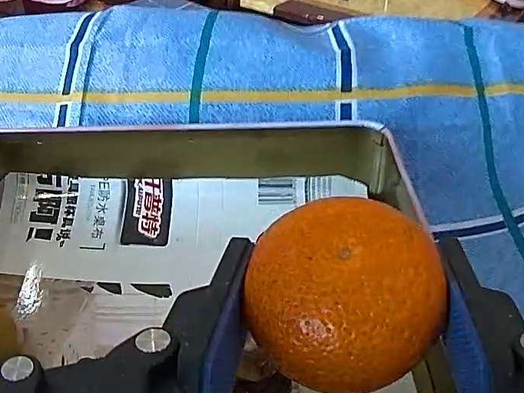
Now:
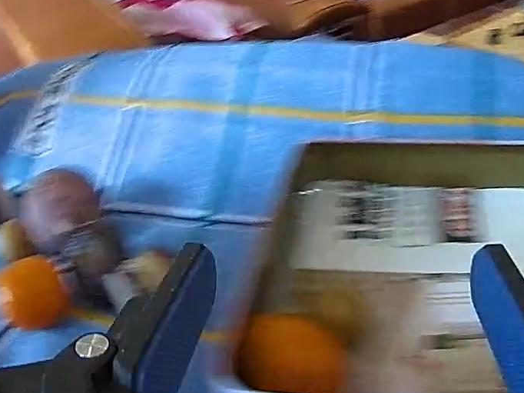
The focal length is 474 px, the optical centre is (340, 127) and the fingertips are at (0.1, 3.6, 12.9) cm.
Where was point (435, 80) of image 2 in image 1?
[158, 50]
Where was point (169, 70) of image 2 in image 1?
out of view
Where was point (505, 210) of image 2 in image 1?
[212, 205]
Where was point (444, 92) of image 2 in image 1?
[166, 64]
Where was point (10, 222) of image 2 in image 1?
out of view
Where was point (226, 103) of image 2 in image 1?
out of view
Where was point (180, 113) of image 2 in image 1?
out of view
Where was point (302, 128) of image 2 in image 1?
[18, 112]
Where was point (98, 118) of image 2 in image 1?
out of view
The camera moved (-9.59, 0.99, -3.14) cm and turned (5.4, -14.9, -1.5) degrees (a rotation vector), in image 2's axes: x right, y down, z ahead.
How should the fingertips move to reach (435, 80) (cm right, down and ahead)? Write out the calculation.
In image 1: (158, 50)
Lens distortion: too large to triangulate
Depth by eye: about 29.4 cm
Right of the camera = (x - centre x) * depth / focal length = (435 - 340) * 29.4 / 474 = 5.9 cm
Down from the camera = (y - centre y) * depth / focal length = (80 - 127) * 29.4 / 474 = -2.9 cm
Offset = (right, down, depth) - fingertips = (5.9, -2.9, 29.4) - (0.1, 3.6, 12.9) = (5.8, -6.5, 16.5) cm
Would the fingertips close on that exact spot? no
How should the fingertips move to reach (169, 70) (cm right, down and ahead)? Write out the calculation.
In image 1: out of view, so can't triangulate
Depth by eye: about 32.0 cm
Right of the camera: about -12.2 cm
Down from the camera: about -4.1 cm
Offset = (right, down, depth) - fingertips = (-12.2, -4.1, 32.0) - (0.1, 3.6, 12.9) = (-12.3, -7.7, 19.1) cm
Would the fingertips close on that exact spot? no
